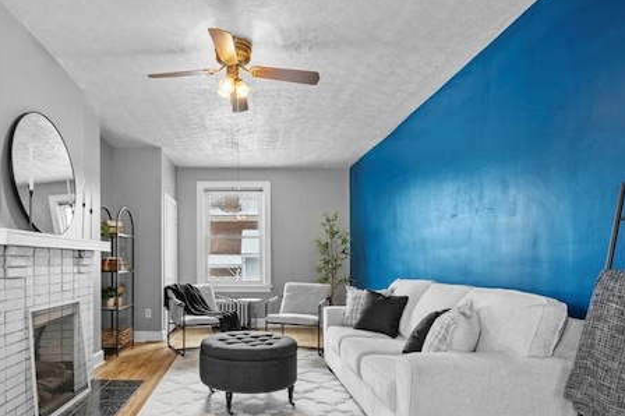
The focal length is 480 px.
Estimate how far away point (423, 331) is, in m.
3.12
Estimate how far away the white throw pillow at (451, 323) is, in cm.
276.4
